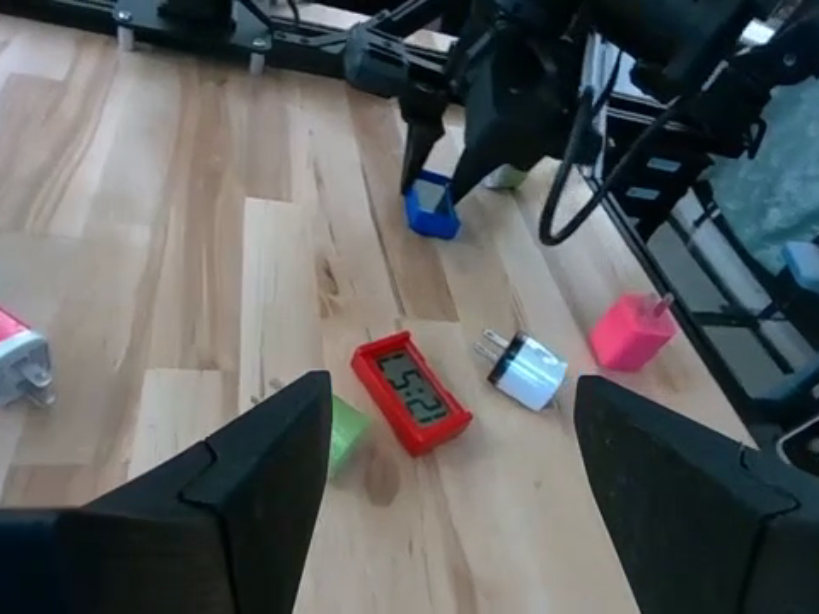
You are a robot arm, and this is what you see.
The red digital clock near (410, 391) sits 7.1 inches from the gripper's fingertips.
The left-right offset of the white charger near (524, 370) with respect to the end effector is 2.2 inches to the right.
Along the tool axis, the white charger near (524, 370) sits beyond the tool tip by 7.0 inches.
